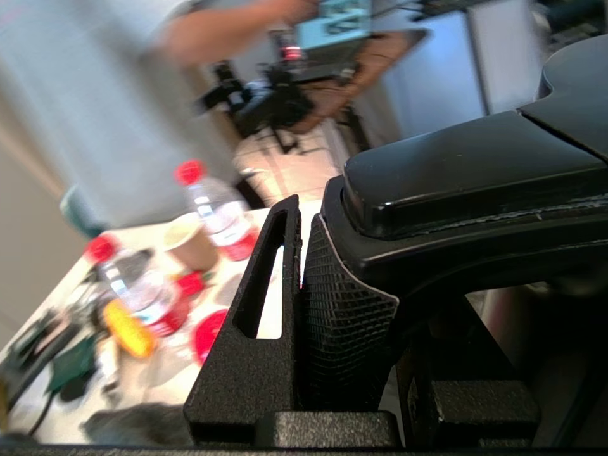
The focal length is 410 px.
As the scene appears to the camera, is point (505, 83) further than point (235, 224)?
Yes

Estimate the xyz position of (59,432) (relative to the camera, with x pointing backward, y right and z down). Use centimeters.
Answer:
(-57.8, -34.9, 29.3)

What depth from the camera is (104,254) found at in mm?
471

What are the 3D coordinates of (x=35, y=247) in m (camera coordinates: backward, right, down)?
(-1.839, -1.207, 0.090)

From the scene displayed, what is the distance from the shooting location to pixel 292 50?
1076 millimetres

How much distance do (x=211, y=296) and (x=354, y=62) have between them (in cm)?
93.4

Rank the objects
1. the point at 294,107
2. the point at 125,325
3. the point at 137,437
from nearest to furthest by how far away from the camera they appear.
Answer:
the point at 137,437, the point at 125,325, the point at 294,107

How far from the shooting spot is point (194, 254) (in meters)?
0.657

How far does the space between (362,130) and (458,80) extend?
1.469 feet

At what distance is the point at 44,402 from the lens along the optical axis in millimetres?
636

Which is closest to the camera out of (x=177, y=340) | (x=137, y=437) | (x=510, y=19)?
(x=137, y=437)

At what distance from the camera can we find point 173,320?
20.69 inches

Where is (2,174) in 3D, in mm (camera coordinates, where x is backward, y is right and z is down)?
(-1798, -1324, -235)

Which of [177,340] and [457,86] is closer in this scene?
[177,340]

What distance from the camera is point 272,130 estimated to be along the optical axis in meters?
1.207

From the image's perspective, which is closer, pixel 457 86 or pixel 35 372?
pixel 35 372

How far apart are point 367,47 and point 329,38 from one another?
0.188 metres

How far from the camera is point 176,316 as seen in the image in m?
0.528

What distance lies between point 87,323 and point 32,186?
1.511m

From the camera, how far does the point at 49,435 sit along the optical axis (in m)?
0.582

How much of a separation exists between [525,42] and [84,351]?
1.617 metres

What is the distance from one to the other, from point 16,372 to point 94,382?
0.208 metres

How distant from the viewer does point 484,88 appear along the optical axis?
162.8cm
